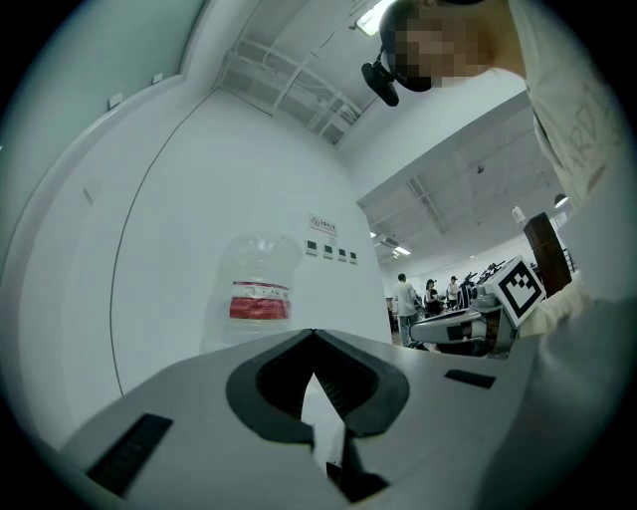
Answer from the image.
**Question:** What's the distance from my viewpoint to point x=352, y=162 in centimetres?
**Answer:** 180.2 cm

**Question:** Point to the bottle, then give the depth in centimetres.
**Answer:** x=259, y=295, 39.1 cm

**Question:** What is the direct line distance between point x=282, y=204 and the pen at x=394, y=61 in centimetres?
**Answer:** not in this picture

